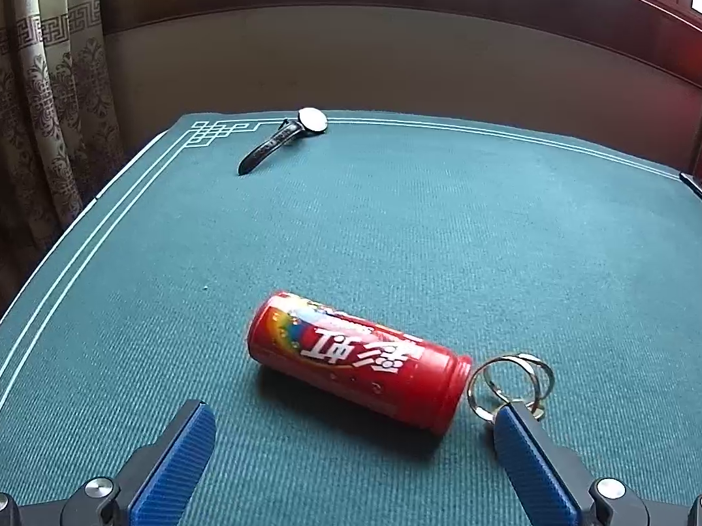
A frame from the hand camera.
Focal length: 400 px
Q1. Toward the red can-shaped keychain: does the wristwatch go closer to the camera or farther from the camera?
A1. Closer

Q2. With an aperture of 2 cm, is the gripper too narrow for the red can-shaped keychain? (Y/N)
A2. Y

Q3. Down or up: in the picture, where is the wristwatch compared with the red can-shaped keychain?
A3. Up

